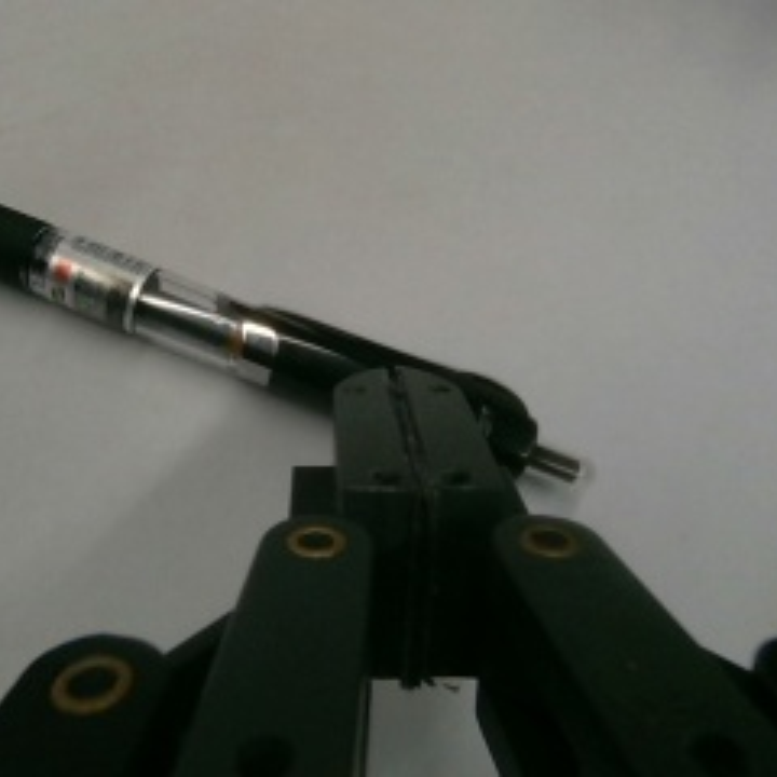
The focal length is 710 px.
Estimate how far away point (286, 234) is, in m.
0.135
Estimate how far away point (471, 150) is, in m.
0.155
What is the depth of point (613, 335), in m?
0.137
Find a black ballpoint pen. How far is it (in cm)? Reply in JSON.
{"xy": [280, 348], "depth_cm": 11.1}
